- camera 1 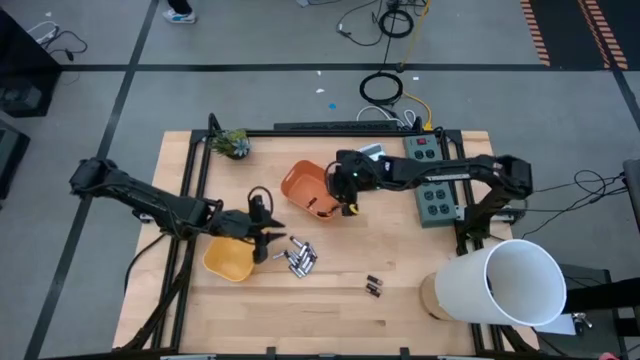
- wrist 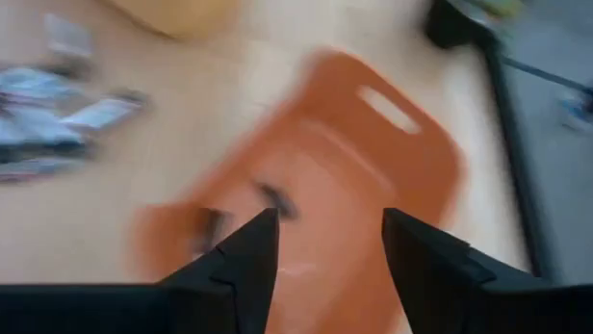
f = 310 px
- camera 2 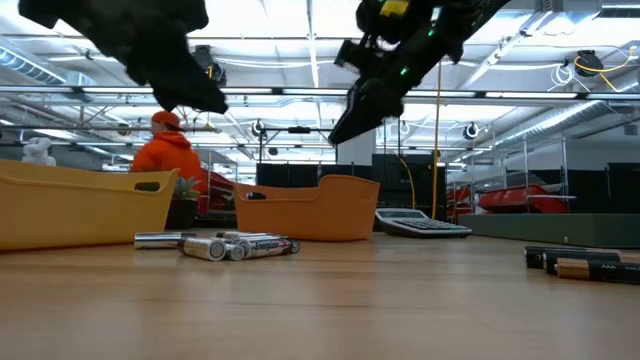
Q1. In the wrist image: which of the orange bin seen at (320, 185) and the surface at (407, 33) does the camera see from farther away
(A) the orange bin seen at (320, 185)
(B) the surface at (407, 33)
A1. (B)

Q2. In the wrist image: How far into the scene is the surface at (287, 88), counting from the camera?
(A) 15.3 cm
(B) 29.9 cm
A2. (B)

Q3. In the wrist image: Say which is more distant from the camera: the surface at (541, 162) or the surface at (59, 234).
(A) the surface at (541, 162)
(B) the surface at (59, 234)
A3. (A)

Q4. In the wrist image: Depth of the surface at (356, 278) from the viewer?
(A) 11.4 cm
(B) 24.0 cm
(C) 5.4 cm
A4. (B)

